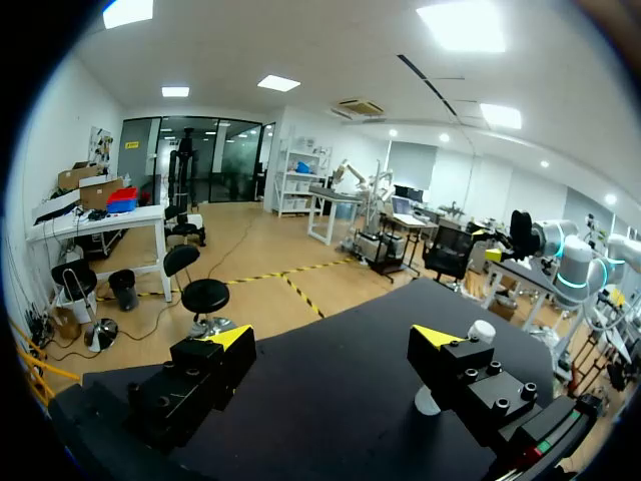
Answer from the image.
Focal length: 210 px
[request] So how far away from us is the spot at pixel (357,85) in this picture? Give it in meters. Tell me briefly.
[reply] Approximately 2.2 meters.
[request] What's the additional depth of the spot at pixel (413,145) compared with the spot at pixel (312,284)? Give it in meters. Tell me briefly.
[reply] The spot at pixel (413,145) is 1.9 meters farther back.
[request] Is the spot at pixel (381,154) farther from the camera than the spot at pixel (290,333)? Write 1 for yes and 0 for no.
[reply] 1
[request] What distance separates the spot at pixel (237,202) from the camera? Give it in meters. Tell me briefly.
[reply] About 5.0 meters.
[request] What's the distance to the spot at pixel (447,179) from the camera position? Give it in meters. Tell me briefly.
[reply] 3.6 meters from the camera.
[request] What is the distance between the spot at pixel (357,85) and the spot at pixel (381,154), measured point to point? Give it in meters. Tell me briefly.
[reply] I get 2.8 meters.
[request] What's the 3D distance the spot at pixel (312,284) to the spot at pixel (413,145)? Give it in meters. Tell me briefly.
[reply] Looks like 3.8 meters.
